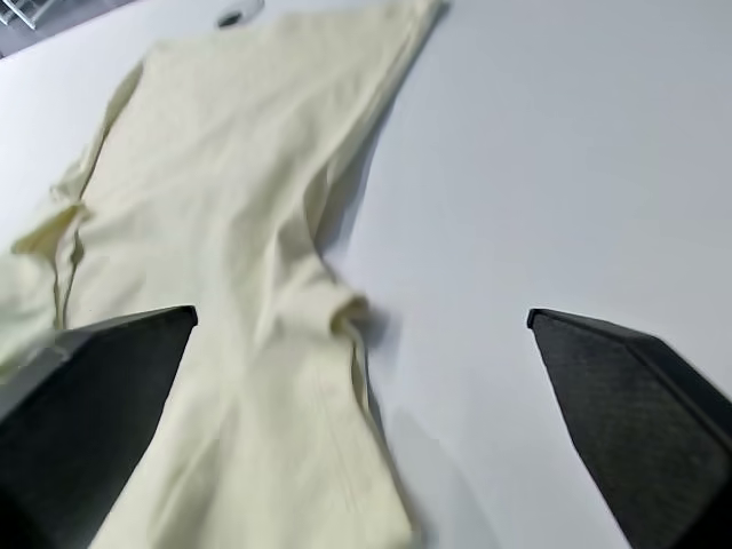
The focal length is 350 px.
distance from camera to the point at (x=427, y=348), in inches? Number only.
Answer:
5.9
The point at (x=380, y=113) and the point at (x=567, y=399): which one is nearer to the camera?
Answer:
point at (x=567, y=399)
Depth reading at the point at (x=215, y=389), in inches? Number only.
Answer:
6.7
